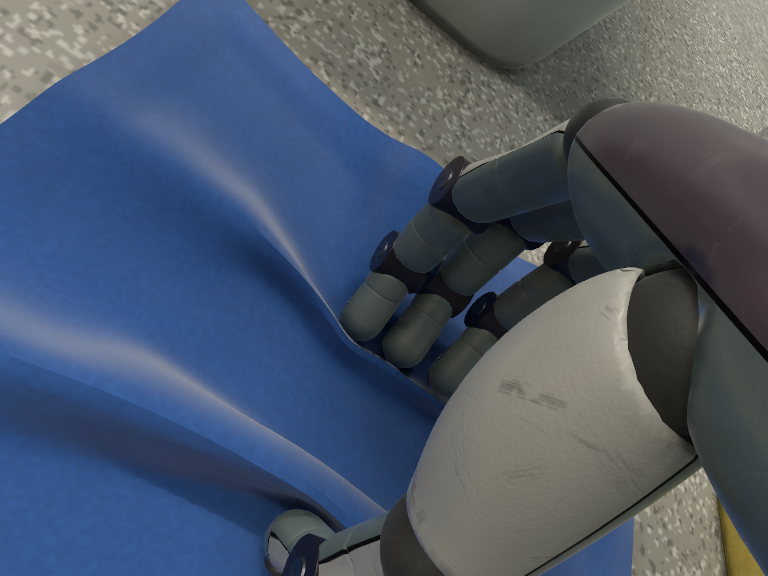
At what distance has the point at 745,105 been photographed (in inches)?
19.82

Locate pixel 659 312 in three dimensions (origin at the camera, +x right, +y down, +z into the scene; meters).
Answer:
(0.033, 0.003, 0.080)

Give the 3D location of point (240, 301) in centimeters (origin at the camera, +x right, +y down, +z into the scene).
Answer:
(-4.1, 0.4, 19.0)

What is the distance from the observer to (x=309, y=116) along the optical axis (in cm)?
23.2

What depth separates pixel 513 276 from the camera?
0.262 meters

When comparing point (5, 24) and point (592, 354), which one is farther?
point (5, 24)

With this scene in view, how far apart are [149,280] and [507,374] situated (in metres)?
0.119

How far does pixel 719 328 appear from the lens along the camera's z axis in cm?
7.2

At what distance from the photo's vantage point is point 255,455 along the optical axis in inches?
6.02

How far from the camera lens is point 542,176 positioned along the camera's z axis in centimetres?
13.9

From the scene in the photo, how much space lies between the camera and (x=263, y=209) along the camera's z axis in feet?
0.656

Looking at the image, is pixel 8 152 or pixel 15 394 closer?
pixel 15 394

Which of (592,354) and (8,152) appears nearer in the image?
(592,354)

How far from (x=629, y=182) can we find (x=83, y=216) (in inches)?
5.41

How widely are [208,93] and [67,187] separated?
2.31 inches

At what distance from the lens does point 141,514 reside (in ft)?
0.507

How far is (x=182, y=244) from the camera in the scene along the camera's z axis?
184 mm

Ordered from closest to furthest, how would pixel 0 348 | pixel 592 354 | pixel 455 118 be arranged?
pixel 592 354 < pixel 0 348 < pixel 455 118

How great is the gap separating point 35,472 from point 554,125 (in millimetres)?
276

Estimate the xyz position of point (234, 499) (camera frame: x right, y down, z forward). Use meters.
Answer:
(-0.038, 0.053, 0.167)

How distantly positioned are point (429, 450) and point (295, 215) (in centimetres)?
12.6

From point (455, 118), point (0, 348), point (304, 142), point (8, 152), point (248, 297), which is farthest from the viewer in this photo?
point (455, 118)
